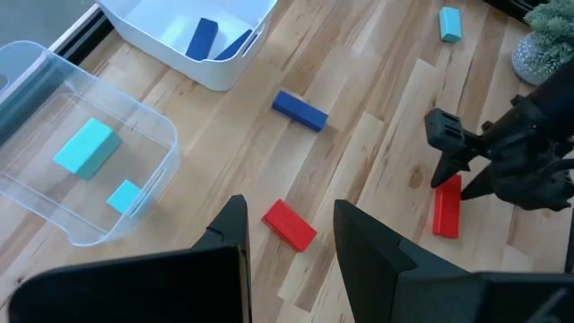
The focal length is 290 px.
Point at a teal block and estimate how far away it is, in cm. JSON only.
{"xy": [86, 151], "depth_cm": 31.2}
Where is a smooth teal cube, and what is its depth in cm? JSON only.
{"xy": [124, 196], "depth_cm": 30.7}
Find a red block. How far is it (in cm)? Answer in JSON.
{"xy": [282, 219], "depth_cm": 33.9}
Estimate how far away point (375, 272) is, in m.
0.069
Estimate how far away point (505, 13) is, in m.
0.550
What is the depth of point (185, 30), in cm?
41.1
